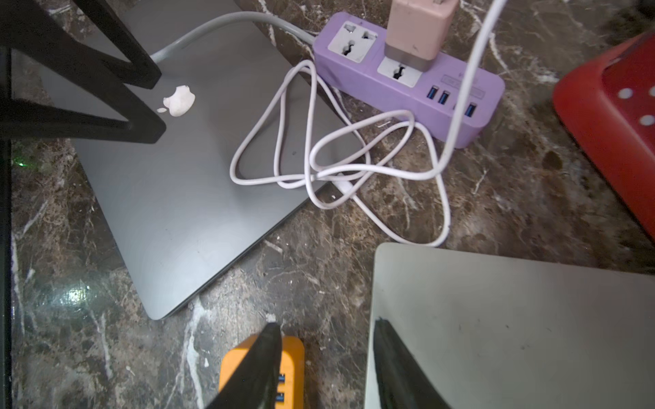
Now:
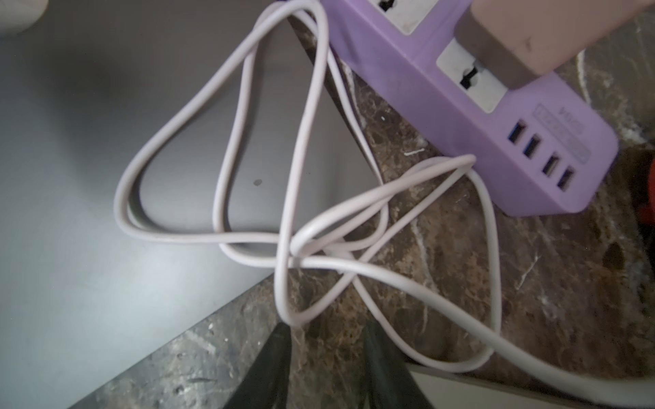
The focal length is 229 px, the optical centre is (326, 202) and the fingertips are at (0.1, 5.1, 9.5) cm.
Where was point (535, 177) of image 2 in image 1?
[449, 113]
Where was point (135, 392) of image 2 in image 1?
[243, 276]
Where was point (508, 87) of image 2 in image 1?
[422, 71]
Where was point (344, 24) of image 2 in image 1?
[329, 68]
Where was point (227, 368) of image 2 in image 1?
[289, 260]
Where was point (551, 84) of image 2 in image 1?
[450, 62]
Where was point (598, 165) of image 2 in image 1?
[492, 97]
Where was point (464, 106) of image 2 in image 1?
[398, 87]
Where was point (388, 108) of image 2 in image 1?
[363, 104]
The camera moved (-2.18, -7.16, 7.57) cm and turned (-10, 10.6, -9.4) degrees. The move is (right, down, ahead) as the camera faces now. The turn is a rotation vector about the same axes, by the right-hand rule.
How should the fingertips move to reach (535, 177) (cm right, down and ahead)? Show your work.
Same point in image 1: (449, 113)
Lens distortion: small
With the camera's turn undone = (449, 113) rotated by (10, -10.6, 9.4) degrees = (421, 92)
Shift in x = 421 - 535 = -114 px
Pixels from centre = 421 - 326 = 95 px
Depth = (focal length × move right - pixels from centre × move ahead) / shift = (229 × (-2.18) - 95 × 7.57) / (-114) = (-499.22 - 719.15) / (-114) = -1218.37 / (-114) = 10.7 cm
Right of the camera = (x - centre x) × depth / focal length = (535 - 326) × 10.7 / 229 = 9.8 cm
Down from the camera = (y - centre y) × depth / focal length = (177 - 202) × 10.7 / 229 = -1.2 cm
Offset = (right, down, depth) - fingertips = (9.8, -1.2, 10.7) - (0.1, 5.1, 9.5) = (9.7, -6.3, 1.2) cm
Is that point where the fingertips would close? no
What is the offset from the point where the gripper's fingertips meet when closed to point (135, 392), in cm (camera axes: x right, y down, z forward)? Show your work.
Same point in image 1: (243, 276)
Lens distortion: small
With the camera's turn undone = (243, 276) rotated by (10, -10.6, 9.4) degrees = (187, 220)
Shift in y = 220 - 392 = -172 px
Pixels from centre = 220 - 202 = 18 px
Depth = (focal length × move down - pixels from centre × move ahead) / shift = (229 × (-7.16) - 18 × 7.57) / (-172) = (-1639.64 - 136.26) / (-172) = -1775.9 / (-172) = 10.3 cm
Right of the camera ≈ -8.6 cm
Down from the camera ≈ 8.0 cm
Offset = (right, down, depth) - fingertips = (-8.6, 8.0, 10.3) - (0.1, 5.1, 9.5) = (-8.7, 2.9, 0.8) cm
Is that point where the fingertips would close? no
